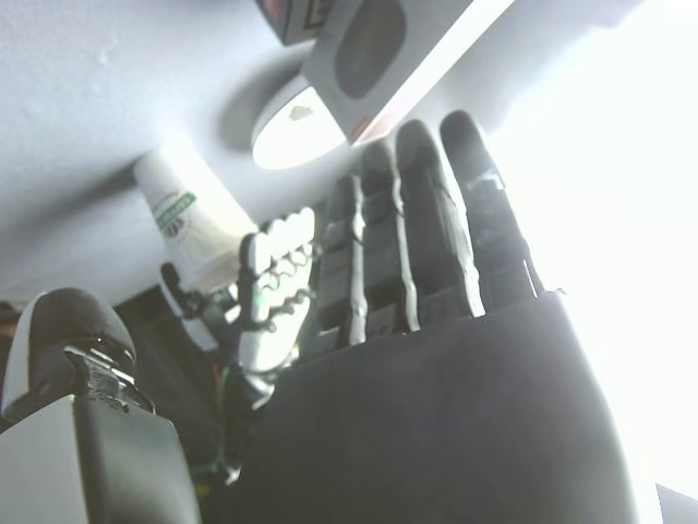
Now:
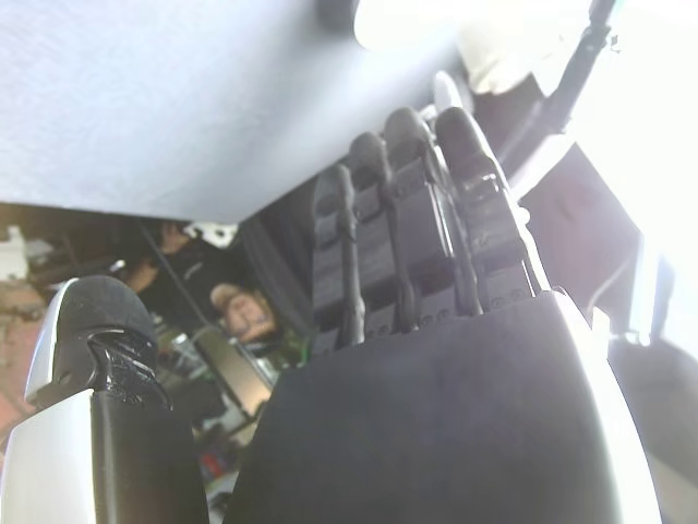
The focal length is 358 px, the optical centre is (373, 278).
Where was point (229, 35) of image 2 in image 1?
[135, 148]
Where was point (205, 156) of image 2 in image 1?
[90, 244]
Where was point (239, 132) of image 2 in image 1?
[131, 223]
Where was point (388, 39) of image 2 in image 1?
[285, 160]
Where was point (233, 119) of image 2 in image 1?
[128, 212]
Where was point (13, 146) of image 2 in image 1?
out of view
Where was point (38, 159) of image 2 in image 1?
out of view
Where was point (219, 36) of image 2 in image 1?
[125, 149]
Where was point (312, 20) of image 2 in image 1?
[216, 140]
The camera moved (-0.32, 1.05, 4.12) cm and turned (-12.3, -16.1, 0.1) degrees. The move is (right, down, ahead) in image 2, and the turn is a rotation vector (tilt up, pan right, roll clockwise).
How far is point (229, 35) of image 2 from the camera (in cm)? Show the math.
Match in image 1: (135, 148)
Lens distortion: small
With the camera's turn undone = (135, 148) rotated by (12.3, 16.1, -0.1) degrees = (244, 78)
Shift in y = 78 - 35 = 43 px
Pixels from centre = 78 - 278 = -200 px
Depth = (focal length · move down - pixels from centre · move ahead) / shift = (358 · 1.05 - (-200) · 4.12) / 43 = (375.9 - (-824)) / 43 = 1199.9 / 43 = 27.9 cm
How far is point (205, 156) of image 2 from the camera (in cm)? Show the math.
Match in image 1: (90, 244)
Lens distortion: small
With the camera's turn undone = (90, 244) rotated by (12.3, 16.1, -0.1) degrees = (219, 175)
Shift in y = 175 - 156 = 19 px
Pixels from centre = 175 - 278 = -103 px
Depth = (focal length · move down - pixels from centre · move ahead) / shift = (358 · 1.05 - (-103) · 4.12) / 19 = (375.9 - (-424.36)) / 19 = 800.26 / 19 = 42.1 cm
